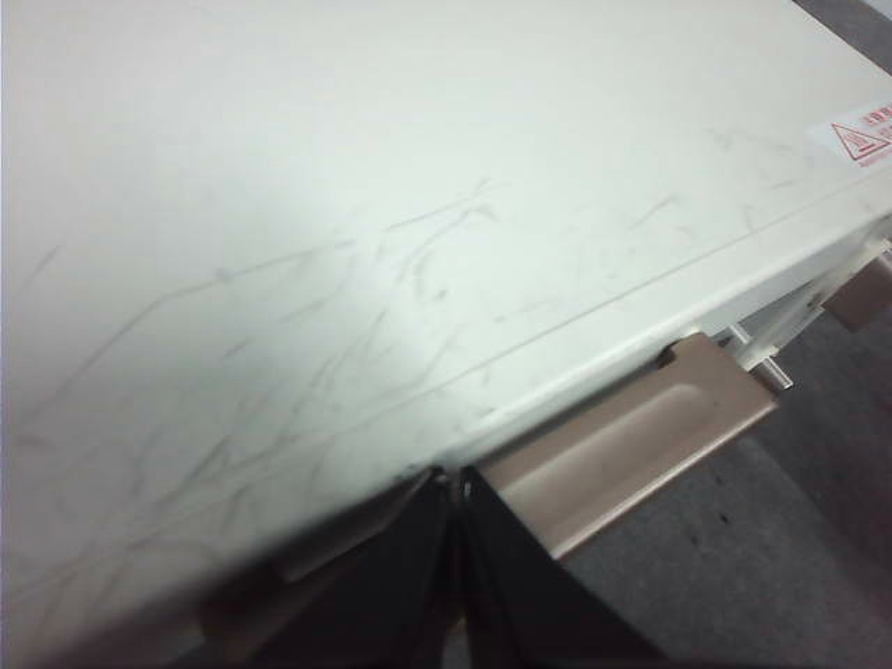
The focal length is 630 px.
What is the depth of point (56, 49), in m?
0.170
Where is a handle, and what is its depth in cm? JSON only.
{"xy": [626, 446], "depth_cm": 14.8}
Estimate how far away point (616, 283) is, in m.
0.157
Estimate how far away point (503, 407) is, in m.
0.132
